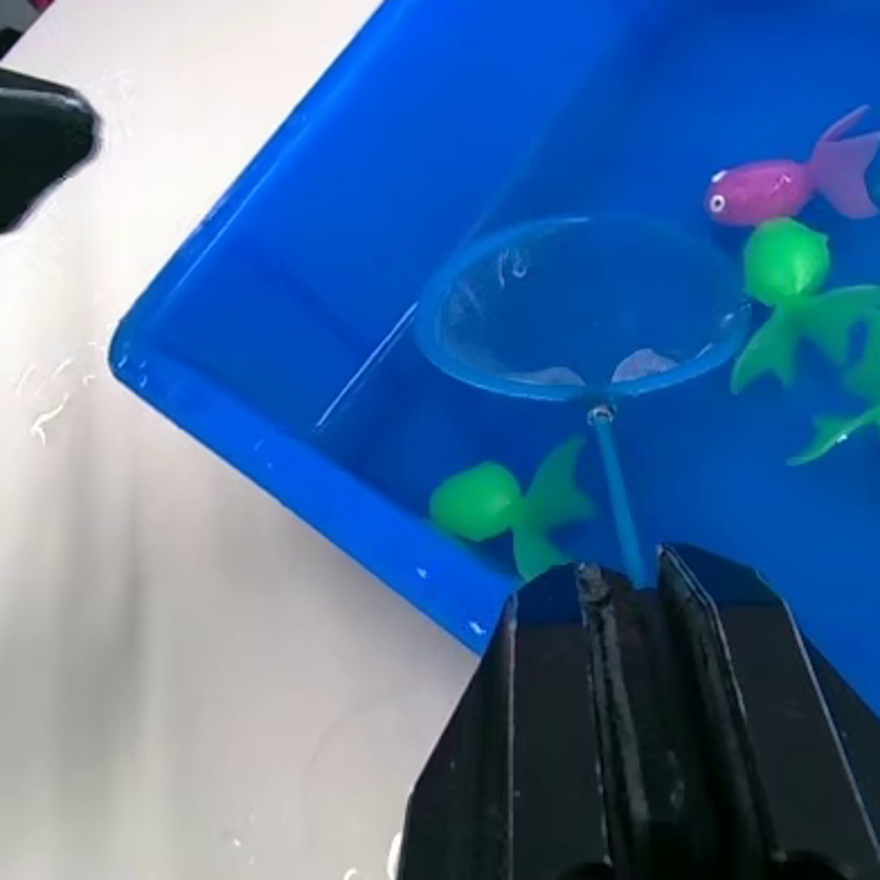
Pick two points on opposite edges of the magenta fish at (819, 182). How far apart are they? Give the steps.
Physical span ≈ 3.4 cm
Edge pixels: (731, 224), (872, 158)
Span in pixels = sqrt((872 - 731)^2 + (224 - 158)^2) = 156 px
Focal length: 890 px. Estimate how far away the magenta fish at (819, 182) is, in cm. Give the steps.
Distance from the camera = focal length * physical span / span in pixels = 890 * 3.4 / 156 = 19.4 cm
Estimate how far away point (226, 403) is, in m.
0.166
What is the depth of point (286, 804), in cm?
21.2
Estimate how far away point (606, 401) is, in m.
0.186
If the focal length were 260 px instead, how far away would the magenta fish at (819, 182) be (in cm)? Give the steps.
Distance from the camera = focal length * physical span / span in pixels = 260 * 3.4 / 156 = 5.7 cm
